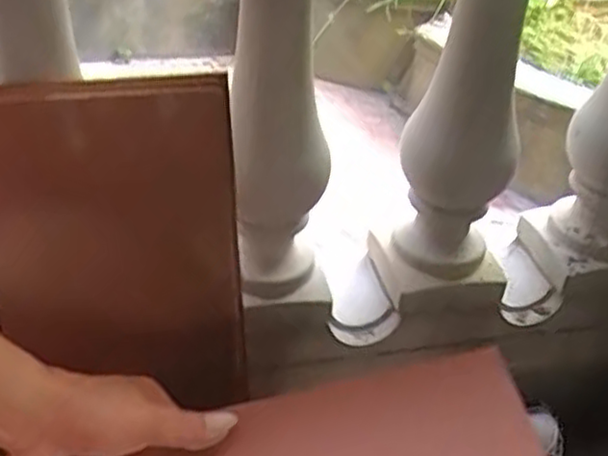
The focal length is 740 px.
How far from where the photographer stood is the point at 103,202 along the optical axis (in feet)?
2.042

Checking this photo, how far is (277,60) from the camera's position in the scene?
0.678m

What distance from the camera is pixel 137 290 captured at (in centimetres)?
64.9

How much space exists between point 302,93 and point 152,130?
0.532 feet

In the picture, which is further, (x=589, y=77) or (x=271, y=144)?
(x=589, y=77)

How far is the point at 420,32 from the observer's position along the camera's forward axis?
1.873 meters

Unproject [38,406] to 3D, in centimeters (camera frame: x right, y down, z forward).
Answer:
(-16.2, 10.9, 45.3)

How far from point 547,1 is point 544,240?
3.750 ft

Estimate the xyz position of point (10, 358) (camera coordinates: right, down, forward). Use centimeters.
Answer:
(-18.1, 8.0, 45.6)

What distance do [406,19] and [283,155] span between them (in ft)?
4.220

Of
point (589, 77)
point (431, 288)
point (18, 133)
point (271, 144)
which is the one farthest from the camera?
point (589, 77)

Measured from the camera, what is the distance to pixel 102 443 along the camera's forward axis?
0.461m

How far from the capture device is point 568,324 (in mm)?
846

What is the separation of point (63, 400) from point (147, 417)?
0.053m

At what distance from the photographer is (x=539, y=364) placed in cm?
87.4

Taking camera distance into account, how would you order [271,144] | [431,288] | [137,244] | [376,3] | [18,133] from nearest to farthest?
[18,133] → [137,244] → [271,144] → [431,288] → [376,3]

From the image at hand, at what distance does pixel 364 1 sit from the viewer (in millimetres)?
2056

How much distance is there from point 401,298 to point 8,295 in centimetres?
41.5

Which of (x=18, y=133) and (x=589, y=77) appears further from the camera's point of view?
(x=589, y=77)

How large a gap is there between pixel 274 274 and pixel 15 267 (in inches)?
10.09

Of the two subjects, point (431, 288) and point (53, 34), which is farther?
point (431, 288)

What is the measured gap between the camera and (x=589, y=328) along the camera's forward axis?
0.847 metres

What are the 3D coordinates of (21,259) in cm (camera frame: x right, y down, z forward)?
(-23.0, 2.5, 60.2)
